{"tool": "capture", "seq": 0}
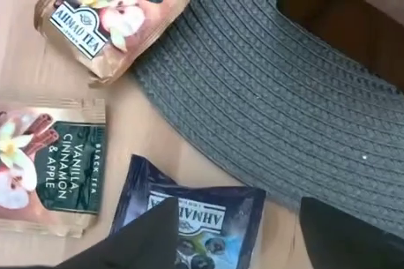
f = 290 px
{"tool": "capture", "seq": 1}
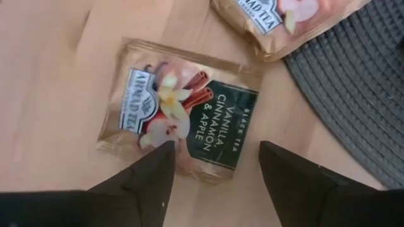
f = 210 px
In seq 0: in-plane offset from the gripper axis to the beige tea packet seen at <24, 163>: 102 mm left / 6 mm up.
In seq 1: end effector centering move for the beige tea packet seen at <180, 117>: 21 mm left / 17 mm up.
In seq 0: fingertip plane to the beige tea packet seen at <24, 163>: 31 mm.
